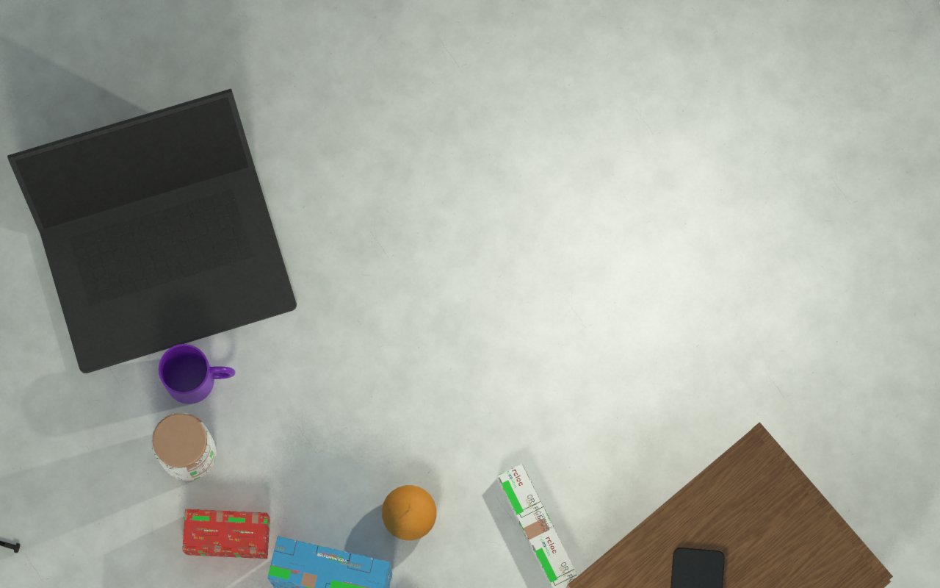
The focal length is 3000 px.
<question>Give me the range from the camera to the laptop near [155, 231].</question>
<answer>15.3 ft</answer>
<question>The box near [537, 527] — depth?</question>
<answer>15.0 ft</answer>
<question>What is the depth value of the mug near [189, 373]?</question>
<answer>15.2 ft</answer>
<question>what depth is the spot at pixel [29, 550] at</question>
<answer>15.1 ft</answer>
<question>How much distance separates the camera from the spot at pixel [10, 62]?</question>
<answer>15.5 ft</answer>
